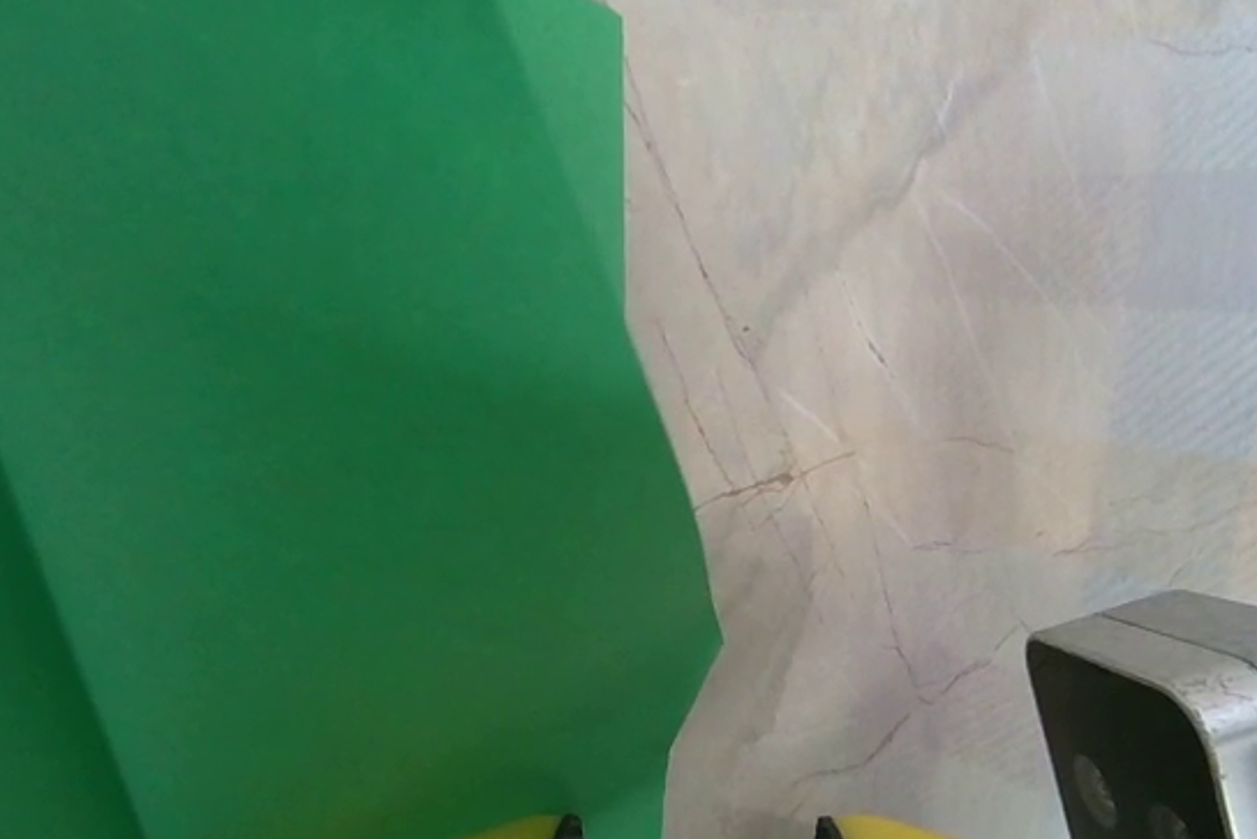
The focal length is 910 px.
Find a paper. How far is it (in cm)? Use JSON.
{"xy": [310, 389], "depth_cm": 6.8}
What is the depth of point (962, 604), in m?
0.15
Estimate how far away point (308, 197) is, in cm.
6.5
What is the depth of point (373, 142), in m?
0.07
